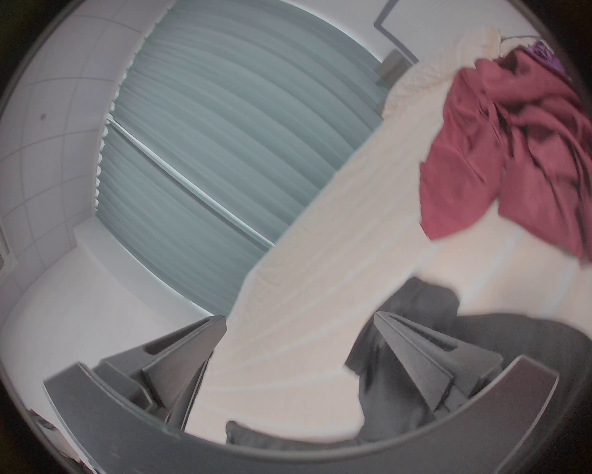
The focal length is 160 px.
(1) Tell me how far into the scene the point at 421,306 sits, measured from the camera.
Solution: approx. 5.4 inches
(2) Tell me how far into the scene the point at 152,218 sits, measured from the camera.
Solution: approx. 54.5 inches
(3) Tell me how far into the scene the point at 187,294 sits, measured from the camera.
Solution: approx. 73.8 inches
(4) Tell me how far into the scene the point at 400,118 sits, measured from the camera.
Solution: approx. 19.9 inches
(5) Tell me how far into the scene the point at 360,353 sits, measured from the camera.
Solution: approx. 6.6 inches
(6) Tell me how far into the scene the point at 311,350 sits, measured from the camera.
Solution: approx. 9.6 inches
